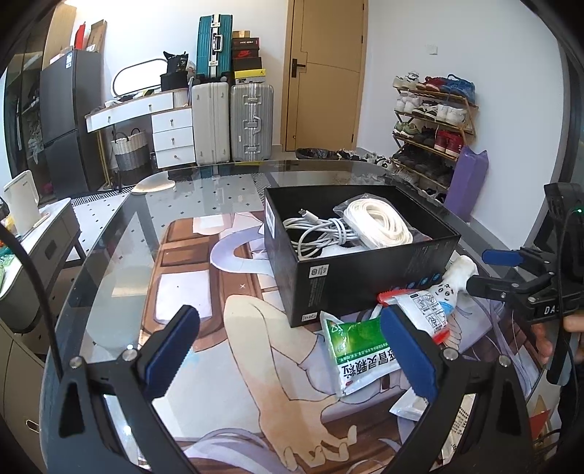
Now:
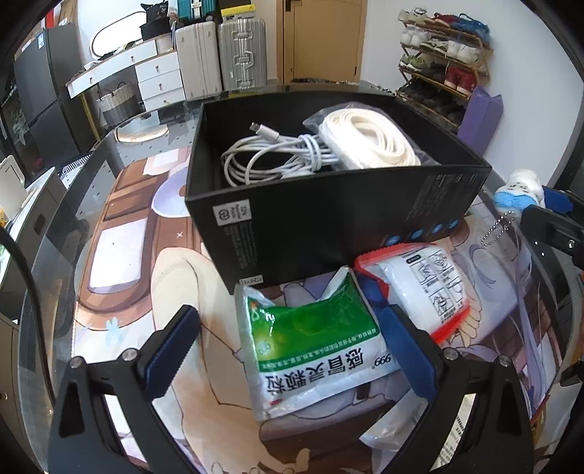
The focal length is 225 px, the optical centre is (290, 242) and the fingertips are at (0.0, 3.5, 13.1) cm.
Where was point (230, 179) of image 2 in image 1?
[292, 249]
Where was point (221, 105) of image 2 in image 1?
[279, 195]
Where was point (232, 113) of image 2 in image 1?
[285, 199]
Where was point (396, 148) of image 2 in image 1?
[396, 228]
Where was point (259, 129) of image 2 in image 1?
[305, 214]
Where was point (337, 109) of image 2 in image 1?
[356, 199]
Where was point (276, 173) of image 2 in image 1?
[312, 245]
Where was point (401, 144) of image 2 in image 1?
[399, 225]
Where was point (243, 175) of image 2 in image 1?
[296, 247]
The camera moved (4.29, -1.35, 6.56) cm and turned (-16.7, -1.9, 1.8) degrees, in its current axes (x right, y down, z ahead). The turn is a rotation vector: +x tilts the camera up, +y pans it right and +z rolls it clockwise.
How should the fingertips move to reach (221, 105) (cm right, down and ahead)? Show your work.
Same point in image 1: (279, 195)
Lens distortion: too large to triangulate
Estimated depth ≈ 13.7 cm
Right of the camera ≈ -5.1 cm
Down from the camera ≈ -10.1 cm
Offset = (right, down, depth) - fingertips = (-5.1, -10.1, 13.7) - (0.0, 3.5, 13.1) = (-5.1, -13.6, 0.6) cm
Between the fingers? no
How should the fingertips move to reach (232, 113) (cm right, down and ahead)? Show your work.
Same point in image 1: (285, 199)
Lens distortion: too large to triangulate
Estimated depth ≈ 14.4 cm
Right of the camera ≈ -4.4 cm
Down from the camera ≈ -9.6 cm
Offset = (right, down, depth) - fingertips = (-4.4, -9.6, 14.4) - (0.0, 3.5, 13.1) = (-4.4, -13.1, 1.3) cm
Between the fingers? no
